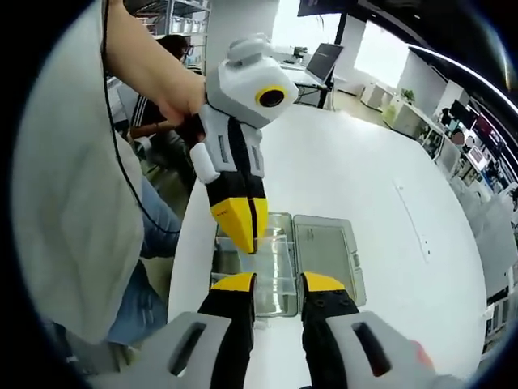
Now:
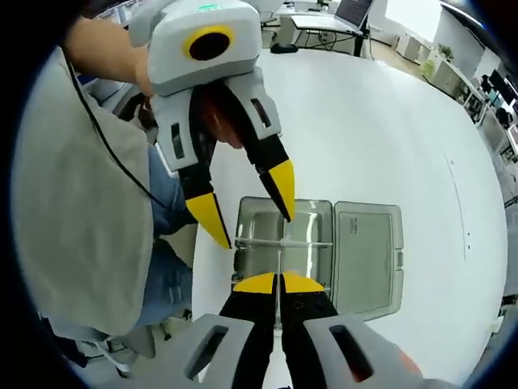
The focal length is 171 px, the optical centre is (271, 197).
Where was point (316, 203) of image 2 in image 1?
[279, 216]
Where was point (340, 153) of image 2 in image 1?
[298, 185]
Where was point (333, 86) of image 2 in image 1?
[295, 134]
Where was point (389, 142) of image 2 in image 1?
[340, 176]
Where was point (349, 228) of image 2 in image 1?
[306, 237]
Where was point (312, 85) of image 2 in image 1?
[278, 133]
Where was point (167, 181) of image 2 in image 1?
[150, 201]
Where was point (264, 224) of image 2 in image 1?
hidden
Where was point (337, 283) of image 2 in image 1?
hidden
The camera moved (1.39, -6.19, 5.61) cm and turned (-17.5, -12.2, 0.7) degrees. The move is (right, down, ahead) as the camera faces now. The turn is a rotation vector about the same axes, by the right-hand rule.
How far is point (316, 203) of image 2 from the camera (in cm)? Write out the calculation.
In image 1: (279, 216)
Lens distortion: small
Without the rotation = (279, 216) rotated by (17.5, 12.2, -0.7) degrees = (317, 162)
Disparity in y = 162 - 203 = -41 px
Pixels from centre = 162 - 197 = -35 px
Depth = (focal length * move down - pixels from centre * move ahead) / disparity = (171 * (-6.19) - (-35) * 5.61) / (-41) = (-1058.49 - (-196.35)) / (-41) = -862.14 / (-41) = 21.0 cm
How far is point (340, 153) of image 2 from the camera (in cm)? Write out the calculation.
In image 1: (298, 185)
Lens distortion: too large to triangulate
Estimated depth: about 28.2 cm
